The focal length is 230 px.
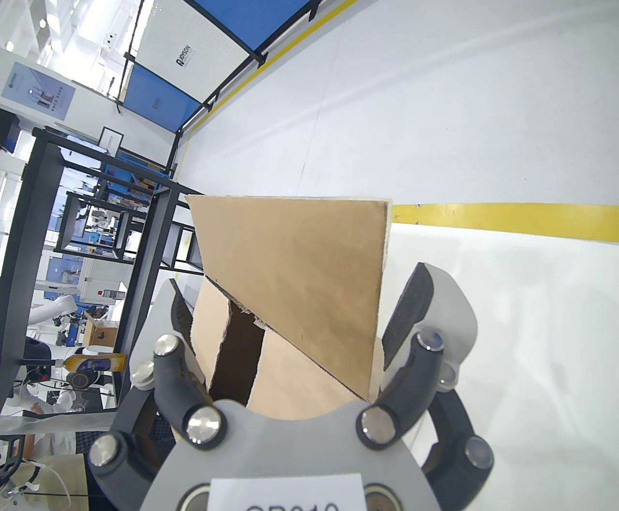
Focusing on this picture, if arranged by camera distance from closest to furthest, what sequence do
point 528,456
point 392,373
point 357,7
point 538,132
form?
point 392,373 → point 528,456 → point 538,132 → point 357,7

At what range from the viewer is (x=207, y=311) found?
0.302 meters

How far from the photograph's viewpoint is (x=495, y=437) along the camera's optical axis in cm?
20.5

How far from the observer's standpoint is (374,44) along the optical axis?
4.170 feet

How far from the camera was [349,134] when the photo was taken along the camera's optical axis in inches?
50.42

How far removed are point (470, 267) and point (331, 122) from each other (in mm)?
1432

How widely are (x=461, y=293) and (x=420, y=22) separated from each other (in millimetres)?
1661

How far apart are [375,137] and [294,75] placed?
120.1cm

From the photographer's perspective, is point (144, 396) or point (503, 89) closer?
point (144, 396)

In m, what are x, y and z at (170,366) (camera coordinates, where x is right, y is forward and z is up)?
(-0.041, 0.073, -0.034)

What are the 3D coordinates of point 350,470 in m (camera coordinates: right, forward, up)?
(0.011, 0.050, -0.047)

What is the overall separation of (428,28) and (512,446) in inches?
62.90

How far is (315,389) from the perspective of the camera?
6.45 inches

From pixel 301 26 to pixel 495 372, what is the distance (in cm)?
274.0

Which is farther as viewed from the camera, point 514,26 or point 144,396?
point 514,26

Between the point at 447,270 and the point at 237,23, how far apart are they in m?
2.871

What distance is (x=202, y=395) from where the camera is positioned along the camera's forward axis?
6.9cm

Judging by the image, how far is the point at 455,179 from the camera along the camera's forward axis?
0.842 m

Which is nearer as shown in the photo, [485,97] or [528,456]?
[528,456]

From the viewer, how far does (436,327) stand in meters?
0.077

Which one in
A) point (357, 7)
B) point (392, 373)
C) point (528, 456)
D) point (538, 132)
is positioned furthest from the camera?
point (357, 7)

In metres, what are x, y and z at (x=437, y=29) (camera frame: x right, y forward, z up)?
(0.643, 0.994, 1.082)

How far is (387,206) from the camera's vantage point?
0.320 ft
